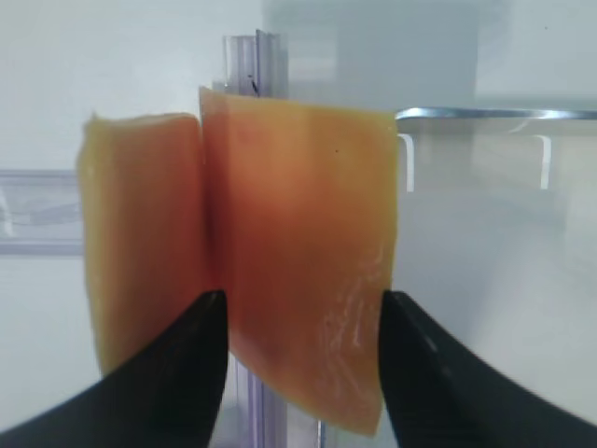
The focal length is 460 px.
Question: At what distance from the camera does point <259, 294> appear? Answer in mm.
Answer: Its depth is about 118 millimeters.

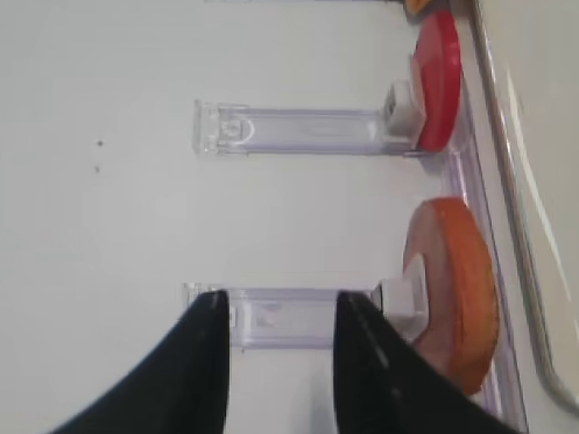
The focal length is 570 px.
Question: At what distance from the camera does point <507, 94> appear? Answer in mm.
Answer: Its depth is about 402 millimeters.

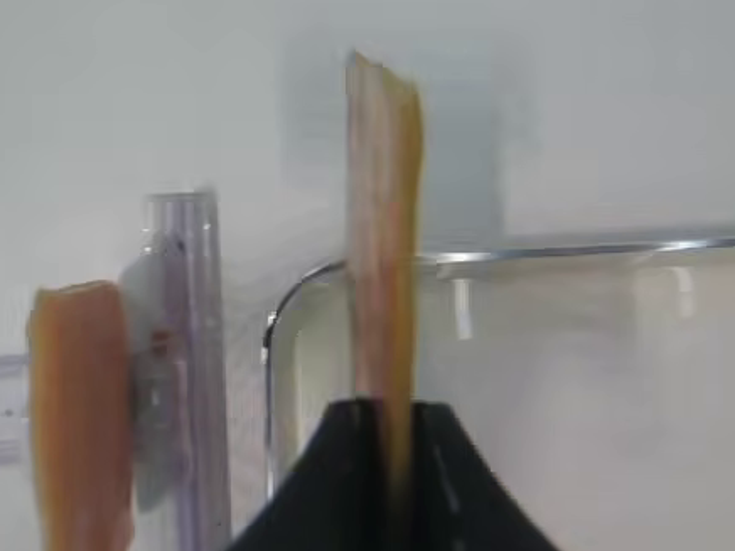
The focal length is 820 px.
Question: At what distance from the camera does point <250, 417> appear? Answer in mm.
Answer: Its depth is about 278 millimeters.

